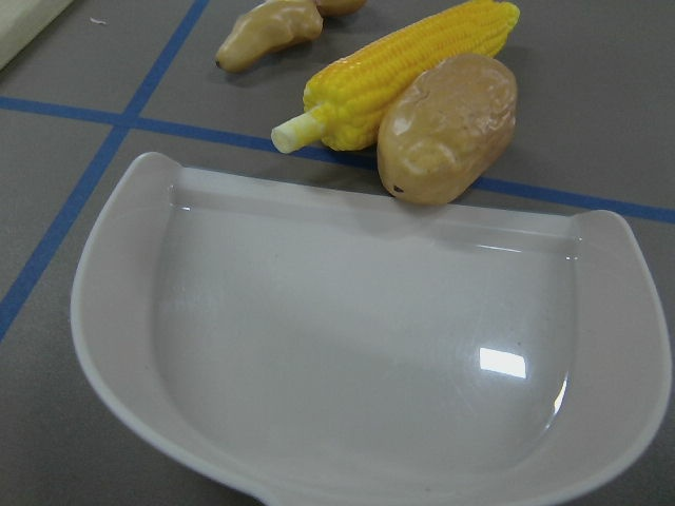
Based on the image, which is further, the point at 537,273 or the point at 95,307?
the point at 537,273

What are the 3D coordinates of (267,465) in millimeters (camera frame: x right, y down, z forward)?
(-27, 80, 187)

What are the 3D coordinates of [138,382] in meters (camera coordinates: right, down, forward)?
(-0.080, 0.051, 0.197)

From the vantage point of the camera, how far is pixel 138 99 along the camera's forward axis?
30.1 centimetres

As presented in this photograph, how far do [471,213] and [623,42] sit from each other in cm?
22.4

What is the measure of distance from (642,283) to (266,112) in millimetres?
220

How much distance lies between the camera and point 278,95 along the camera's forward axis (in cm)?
30.9

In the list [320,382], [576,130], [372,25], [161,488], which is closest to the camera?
[161,488]

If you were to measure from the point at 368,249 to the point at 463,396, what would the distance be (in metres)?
0.083

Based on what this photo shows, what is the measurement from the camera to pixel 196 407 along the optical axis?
199 millimetres

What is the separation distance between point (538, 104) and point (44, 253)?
29.9 centimetres

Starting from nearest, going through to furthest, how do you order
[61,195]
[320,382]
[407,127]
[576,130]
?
1. [320,382]
2. [407,127]
3. [61,195]
4. [576,130]

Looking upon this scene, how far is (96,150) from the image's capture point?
275 millimetres

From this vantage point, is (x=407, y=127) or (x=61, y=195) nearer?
(x=407, y=127)

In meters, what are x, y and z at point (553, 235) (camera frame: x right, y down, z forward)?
(0.110, -0.010, 0.250)

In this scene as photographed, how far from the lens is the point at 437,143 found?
22.6cm

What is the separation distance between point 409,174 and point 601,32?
9.92 inches

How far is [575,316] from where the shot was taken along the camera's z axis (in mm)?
229

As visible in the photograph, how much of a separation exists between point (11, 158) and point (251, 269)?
154 millimetres

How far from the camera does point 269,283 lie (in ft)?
0.762

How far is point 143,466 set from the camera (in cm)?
18.6

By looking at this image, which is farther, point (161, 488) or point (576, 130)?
point (576, 130)

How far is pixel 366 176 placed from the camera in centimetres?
27.5
